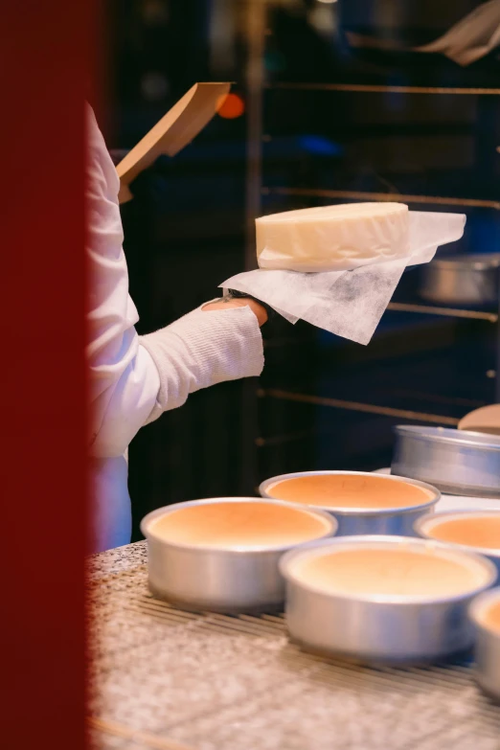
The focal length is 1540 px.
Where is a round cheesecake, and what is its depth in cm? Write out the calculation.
Position in the image: (388, 573)
Edge pixels: (290, 569), (484, 577)
Apparent size = √((484 - 290)² + (577 - 569)²) = 194 px
Physical size ≈ 17.7 cm
Depth = focal length × physical size / apparent size = 1540 × 17.7 / 194 = 140.5 cm
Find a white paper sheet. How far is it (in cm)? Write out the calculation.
Position in the image: (352, 287)
Edge pixels: (223, 287), (463, 232)
Apparent size = √((463 - 223)² + (287 - 232)²) = 246 px
Physical size ≈ 28.9 cm
Depth = focal length × physical size / apparent size = 1540 × 28.9 / 246 = 180.9 cm
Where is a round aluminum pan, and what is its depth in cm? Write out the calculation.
Position in the image: (381, 612)
Edge pixels: (287, 606), (465, 614)
Apparent size = √((465 - 287)² + (614 - 606)²) = 178 px
Physical size ≈ 15.4 cm
Depth = focal length × physical size / apparent size = 1540 × 15.4 / 178 = 133.2 cm
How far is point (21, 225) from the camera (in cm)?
105.9
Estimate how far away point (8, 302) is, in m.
1.062
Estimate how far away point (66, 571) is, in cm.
107.8
